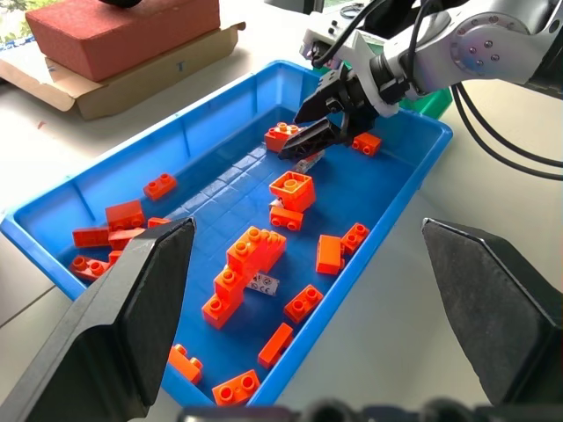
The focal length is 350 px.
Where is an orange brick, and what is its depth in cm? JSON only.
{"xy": [310, 298], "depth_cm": 26.4}
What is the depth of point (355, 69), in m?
0.300
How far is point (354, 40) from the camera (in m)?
0.289
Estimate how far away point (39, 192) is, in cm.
25.7
